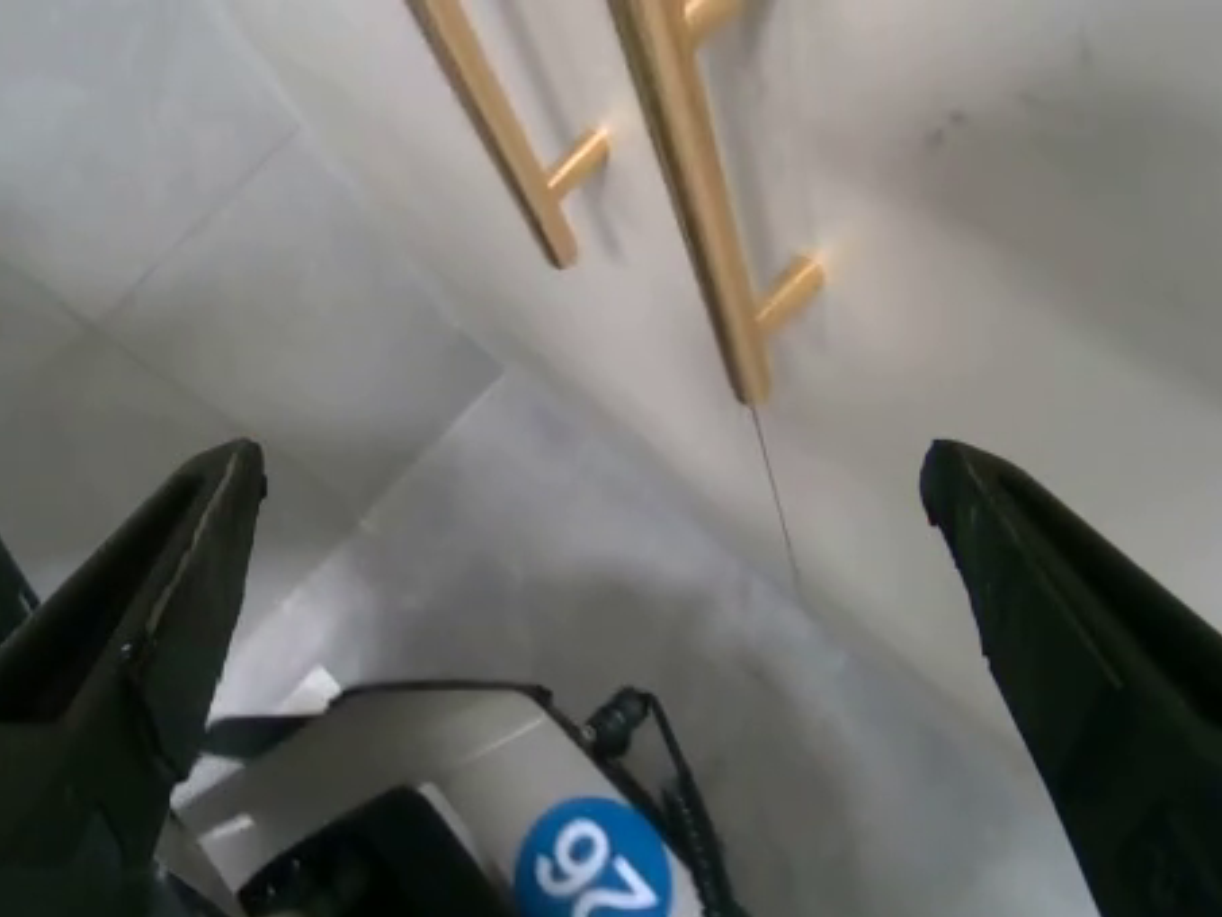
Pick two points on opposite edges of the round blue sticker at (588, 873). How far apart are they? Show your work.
Actual size ≈ 9.7 cm
Opposite edges: (516, 873), (670, 873)
Size in pixels = 670 - 516 = 154 px
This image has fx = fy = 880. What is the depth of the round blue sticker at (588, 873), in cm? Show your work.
Depth = focal length · actual size / size in pixels = 880 · 9.7 / 154 = 55.4 cm
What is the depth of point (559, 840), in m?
0.551
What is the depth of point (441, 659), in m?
0.882
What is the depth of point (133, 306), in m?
0.639
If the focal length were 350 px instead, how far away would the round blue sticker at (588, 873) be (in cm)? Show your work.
Depth = focal length · actual size / size in pixels = 350 · 9.7 / 154 = 22.0 cm
